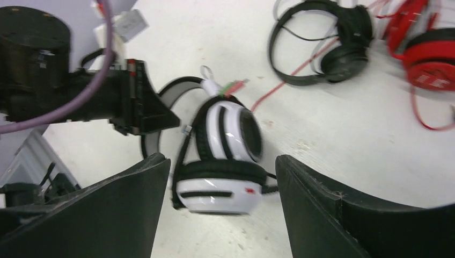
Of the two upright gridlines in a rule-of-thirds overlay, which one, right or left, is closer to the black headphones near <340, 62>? right
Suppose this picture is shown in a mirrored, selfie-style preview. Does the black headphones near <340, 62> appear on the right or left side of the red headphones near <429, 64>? right
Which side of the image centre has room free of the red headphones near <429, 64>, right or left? left
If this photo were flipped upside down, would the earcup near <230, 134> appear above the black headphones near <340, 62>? yes
